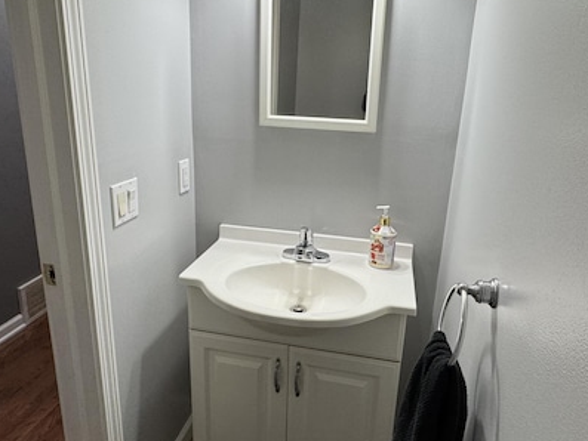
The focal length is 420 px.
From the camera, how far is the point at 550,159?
1.97 ft

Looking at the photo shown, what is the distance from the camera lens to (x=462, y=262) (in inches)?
45.5

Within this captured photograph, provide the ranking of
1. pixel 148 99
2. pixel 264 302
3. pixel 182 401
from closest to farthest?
pixel 148 99 < pixel 264 302 < pixel 182 401

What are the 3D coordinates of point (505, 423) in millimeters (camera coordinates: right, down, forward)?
(340, 320, 735)

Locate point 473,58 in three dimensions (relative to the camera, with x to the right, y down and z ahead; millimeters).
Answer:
(560, -511, 1279)

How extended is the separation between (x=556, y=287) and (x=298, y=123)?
1.08m

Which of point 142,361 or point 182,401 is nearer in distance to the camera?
point 142,361

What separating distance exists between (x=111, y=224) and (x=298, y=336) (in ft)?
2.12

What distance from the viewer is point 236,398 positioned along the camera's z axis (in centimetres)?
149

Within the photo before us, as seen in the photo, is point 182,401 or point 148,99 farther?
point 182,401

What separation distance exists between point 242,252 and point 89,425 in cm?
69

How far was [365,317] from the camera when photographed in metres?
1.24

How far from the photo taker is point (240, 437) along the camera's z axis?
60.9 inches

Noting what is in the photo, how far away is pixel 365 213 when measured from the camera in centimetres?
159

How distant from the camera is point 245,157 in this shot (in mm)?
1600

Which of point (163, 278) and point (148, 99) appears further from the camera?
point (163, 278)

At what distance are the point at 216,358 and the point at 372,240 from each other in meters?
0.66

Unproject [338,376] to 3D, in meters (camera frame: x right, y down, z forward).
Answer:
(0.14, 0.47, 1.39)

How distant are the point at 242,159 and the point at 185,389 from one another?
99 cm

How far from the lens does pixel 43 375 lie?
2.16m

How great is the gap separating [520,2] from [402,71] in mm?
609

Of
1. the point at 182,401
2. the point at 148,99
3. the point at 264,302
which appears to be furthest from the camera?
the point at 182,401

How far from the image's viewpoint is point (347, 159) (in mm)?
1535
